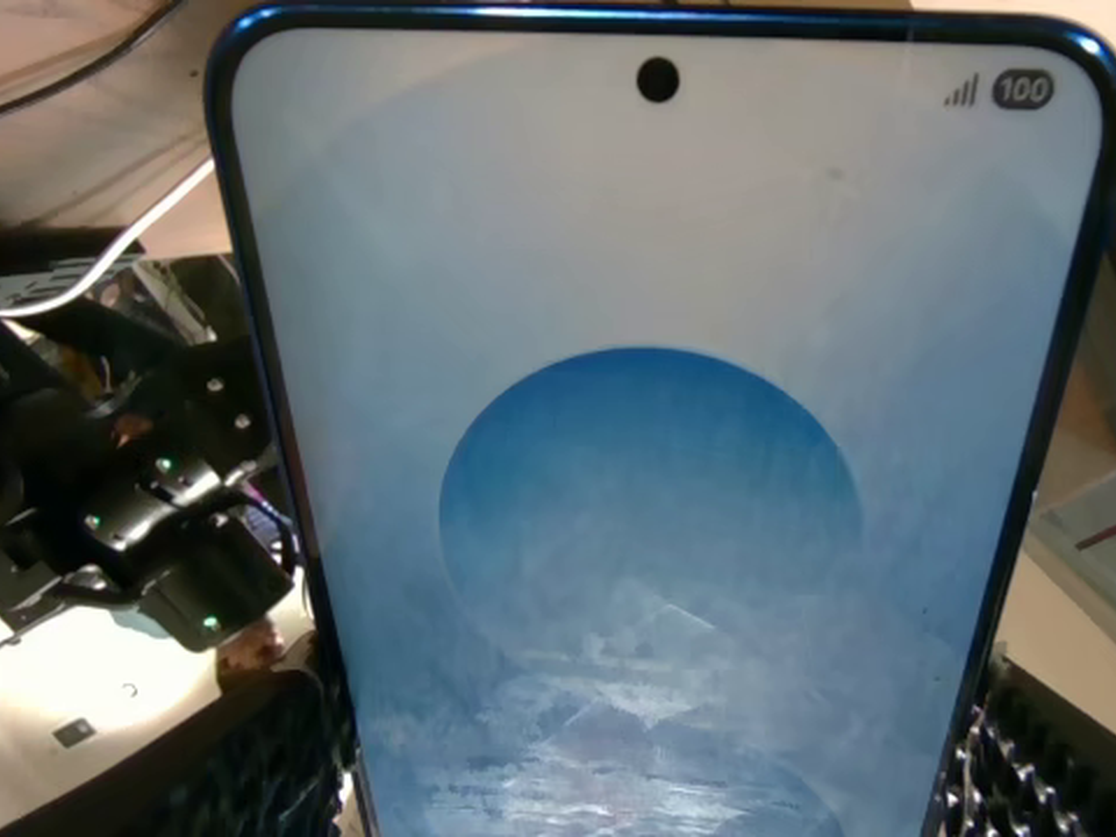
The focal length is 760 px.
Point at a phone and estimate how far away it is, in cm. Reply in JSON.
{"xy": [670, 252], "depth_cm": 6.9}
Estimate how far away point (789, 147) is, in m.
0.065
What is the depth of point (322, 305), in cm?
7.2
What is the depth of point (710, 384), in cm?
7.4
